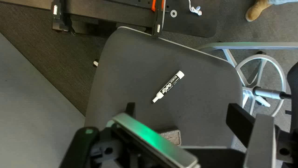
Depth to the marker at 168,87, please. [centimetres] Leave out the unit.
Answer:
47.6
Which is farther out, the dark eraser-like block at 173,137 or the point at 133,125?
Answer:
dark eraser-like block at 173,137
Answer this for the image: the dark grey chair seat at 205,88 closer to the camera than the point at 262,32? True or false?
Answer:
True
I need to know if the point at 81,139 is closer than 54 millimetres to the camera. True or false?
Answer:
False
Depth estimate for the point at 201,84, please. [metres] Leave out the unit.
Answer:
0.506
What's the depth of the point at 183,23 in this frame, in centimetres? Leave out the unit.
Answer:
47.2
